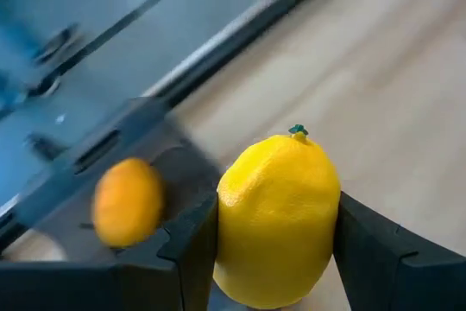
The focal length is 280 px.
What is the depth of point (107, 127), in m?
0.237
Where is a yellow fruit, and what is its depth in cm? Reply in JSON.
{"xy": [278, 186], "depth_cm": 8.8}
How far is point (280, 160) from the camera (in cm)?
9.0
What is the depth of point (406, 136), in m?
0.270
